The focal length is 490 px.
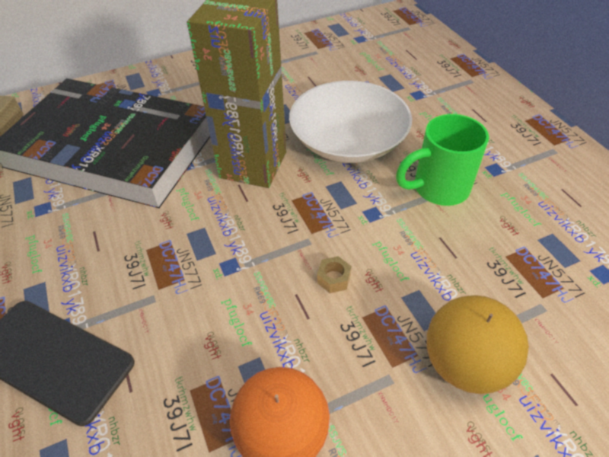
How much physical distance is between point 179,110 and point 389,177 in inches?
11.46

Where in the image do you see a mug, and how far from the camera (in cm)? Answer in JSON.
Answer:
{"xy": [445, 166], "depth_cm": 53.7}

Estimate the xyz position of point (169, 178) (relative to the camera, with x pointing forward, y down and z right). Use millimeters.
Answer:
(596, -60, -164)

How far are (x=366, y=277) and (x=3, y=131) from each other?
1.754 feet

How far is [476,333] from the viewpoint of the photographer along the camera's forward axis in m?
0.392

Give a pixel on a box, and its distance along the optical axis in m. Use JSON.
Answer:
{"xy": [241, 86], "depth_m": 0.499}

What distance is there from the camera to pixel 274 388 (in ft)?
1.211

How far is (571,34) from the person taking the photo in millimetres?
633

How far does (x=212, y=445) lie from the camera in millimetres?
412

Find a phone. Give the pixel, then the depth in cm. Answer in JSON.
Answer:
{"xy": [59, 362], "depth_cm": 45.3}

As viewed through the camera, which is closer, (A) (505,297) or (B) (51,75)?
(A) (505,297)

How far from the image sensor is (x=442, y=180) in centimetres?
55.3

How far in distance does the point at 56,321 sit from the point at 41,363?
44 millimetres

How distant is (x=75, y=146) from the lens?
1.998 feet

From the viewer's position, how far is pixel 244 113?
0.525 m

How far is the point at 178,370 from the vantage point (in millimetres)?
455

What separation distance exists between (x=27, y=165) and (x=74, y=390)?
32.0 centimetres

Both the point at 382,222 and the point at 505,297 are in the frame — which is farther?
the point at 382,222

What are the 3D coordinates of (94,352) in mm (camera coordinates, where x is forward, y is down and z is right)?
(460, 116, -197)

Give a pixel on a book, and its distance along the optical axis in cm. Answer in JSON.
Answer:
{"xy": [107, 141], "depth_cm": 61.5}

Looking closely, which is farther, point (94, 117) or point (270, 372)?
point (94, 117)
